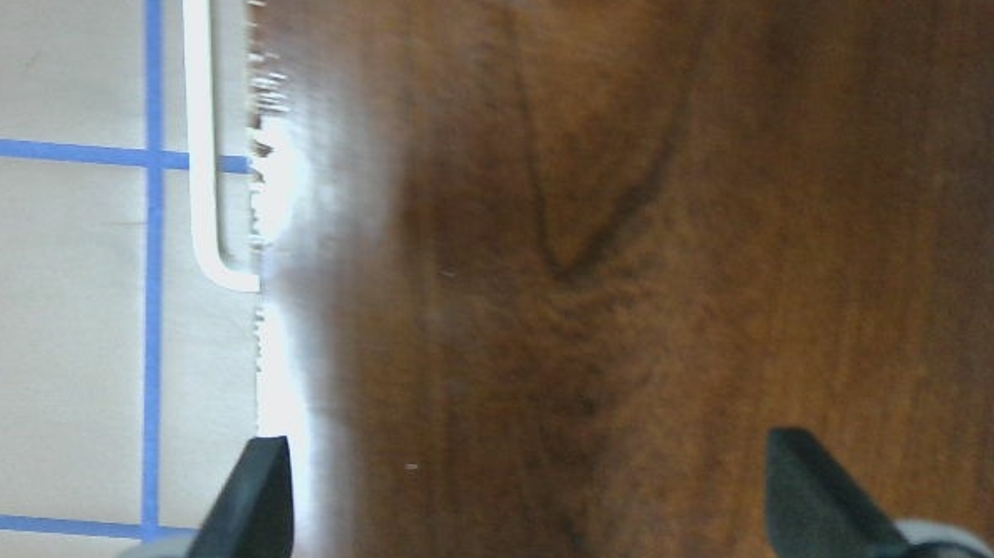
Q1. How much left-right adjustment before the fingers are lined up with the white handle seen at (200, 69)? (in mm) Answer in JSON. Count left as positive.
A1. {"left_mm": 167}

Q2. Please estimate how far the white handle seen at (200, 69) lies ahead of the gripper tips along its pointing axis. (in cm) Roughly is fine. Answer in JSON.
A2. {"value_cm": 30}

